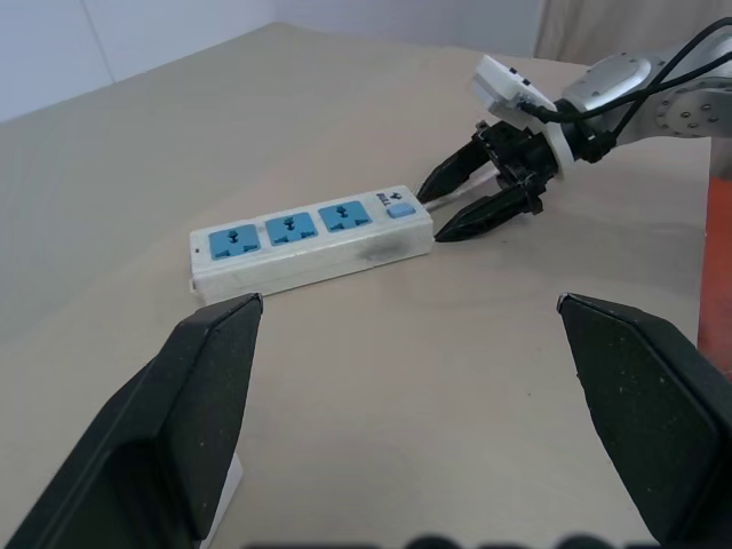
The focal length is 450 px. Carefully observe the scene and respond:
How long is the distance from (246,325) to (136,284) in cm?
28.1

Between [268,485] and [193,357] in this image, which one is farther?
[268,485]

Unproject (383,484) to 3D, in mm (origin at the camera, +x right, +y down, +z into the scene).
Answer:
(9, 102, 220)

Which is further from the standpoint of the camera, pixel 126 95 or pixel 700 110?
pixel 126 95

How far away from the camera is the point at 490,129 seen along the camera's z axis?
35.1 cm

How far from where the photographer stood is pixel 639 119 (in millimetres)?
319

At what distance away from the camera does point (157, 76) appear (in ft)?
2.230

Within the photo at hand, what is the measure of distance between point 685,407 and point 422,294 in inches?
10.04

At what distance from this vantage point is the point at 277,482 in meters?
0.222

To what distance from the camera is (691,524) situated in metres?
0.064

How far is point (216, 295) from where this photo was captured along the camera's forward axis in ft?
1.000

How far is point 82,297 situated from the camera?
32.4 centimetres

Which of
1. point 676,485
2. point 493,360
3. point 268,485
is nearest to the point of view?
point 676,485

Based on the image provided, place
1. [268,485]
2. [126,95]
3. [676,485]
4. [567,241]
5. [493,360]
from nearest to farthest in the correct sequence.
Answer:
[676,485] → [268,485] → [493,360] → [567,241] → [126,95]

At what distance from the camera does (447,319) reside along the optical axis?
30.0 cm

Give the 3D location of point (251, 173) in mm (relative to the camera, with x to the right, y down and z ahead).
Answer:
(-114, -102, 446)

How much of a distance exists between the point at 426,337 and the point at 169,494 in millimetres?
235

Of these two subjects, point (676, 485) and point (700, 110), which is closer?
point (676, 485)

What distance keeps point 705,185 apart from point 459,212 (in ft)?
0.821

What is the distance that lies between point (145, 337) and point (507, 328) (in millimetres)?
236

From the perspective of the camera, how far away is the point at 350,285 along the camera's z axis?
0.326 meters

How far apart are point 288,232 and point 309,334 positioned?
76mm

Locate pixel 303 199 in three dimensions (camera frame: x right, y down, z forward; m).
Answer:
(-0.056, -0.069, 0.409)
